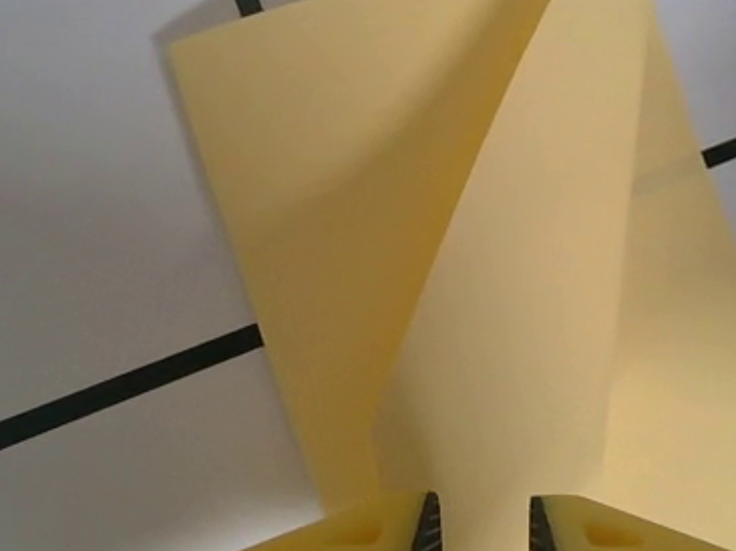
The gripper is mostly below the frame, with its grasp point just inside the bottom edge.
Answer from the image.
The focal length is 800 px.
left-right and up-down from the gripper axis to the yellow paper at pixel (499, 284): right 0.2 cm / up 1.2 cm
the yellow paper distance from lens: 12.2 cm
